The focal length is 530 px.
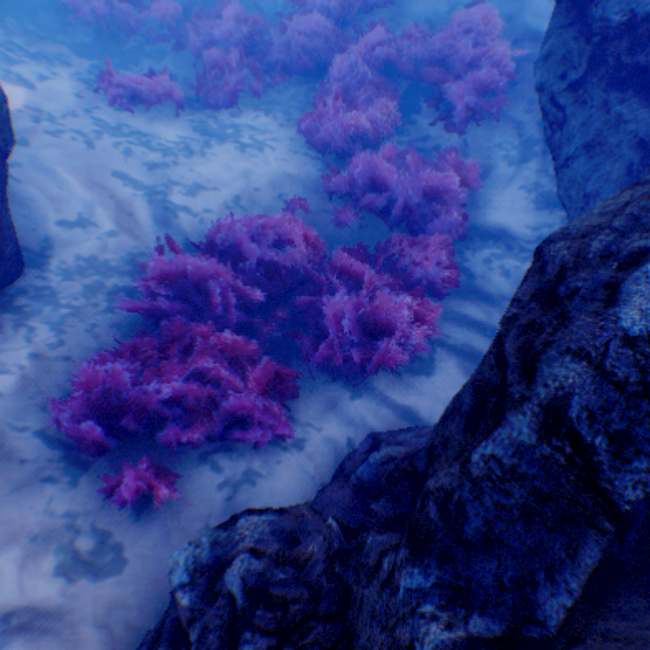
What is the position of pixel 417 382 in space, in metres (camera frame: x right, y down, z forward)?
(0.95, 0.58, 5.29)

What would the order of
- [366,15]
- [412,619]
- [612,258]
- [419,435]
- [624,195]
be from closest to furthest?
[412,619]
[612,258]
[624,195]
[419,435]
[366,15]

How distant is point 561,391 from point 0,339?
493 cm

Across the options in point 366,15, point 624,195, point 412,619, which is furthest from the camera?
point 366,15

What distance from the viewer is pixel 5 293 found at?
5446mm

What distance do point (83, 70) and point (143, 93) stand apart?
1330 mm

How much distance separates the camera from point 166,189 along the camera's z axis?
7.08m

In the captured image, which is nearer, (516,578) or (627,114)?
(516,578)

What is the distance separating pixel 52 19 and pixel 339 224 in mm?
7265

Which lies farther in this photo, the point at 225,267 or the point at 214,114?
the point at 214,114

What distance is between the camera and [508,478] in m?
2.17

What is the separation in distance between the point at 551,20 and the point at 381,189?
109 inches

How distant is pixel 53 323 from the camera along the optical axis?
17.5 feet

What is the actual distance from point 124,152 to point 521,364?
6787mm

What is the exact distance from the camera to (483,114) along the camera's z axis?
8.03 metres

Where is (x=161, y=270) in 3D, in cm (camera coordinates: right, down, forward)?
(-163, -56, 544)

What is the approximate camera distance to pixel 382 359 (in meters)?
5.19

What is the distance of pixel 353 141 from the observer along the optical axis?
7.99 metres

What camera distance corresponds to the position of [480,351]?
563 centimetres

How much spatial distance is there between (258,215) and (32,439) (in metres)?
3.42

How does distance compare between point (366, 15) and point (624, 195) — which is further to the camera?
point (366, 15)

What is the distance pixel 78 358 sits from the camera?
16.7ft

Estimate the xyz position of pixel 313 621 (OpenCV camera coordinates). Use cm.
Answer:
(-4, 134, 241)
